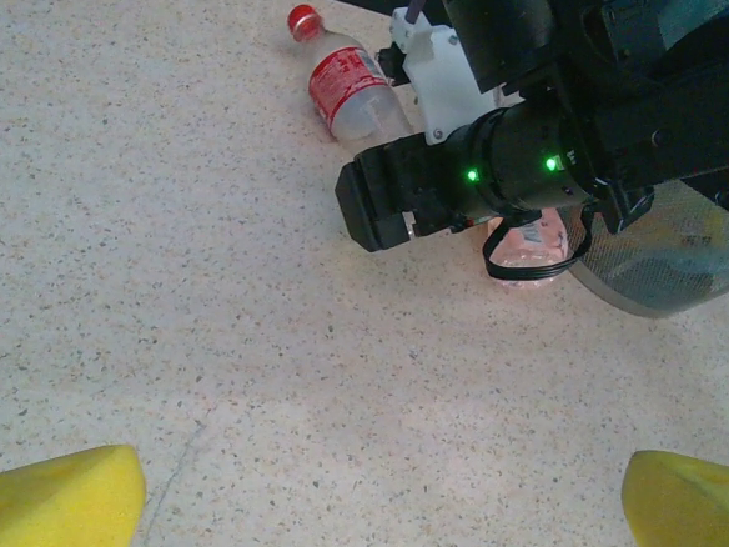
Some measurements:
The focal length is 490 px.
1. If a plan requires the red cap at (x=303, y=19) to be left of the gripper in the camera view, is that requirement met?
yes
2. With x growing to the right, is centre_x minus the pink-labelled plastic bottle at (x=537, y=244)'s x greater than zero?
no
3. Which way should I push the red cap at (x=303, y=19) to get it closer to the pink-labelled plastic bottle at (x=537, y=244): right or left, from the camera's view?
right
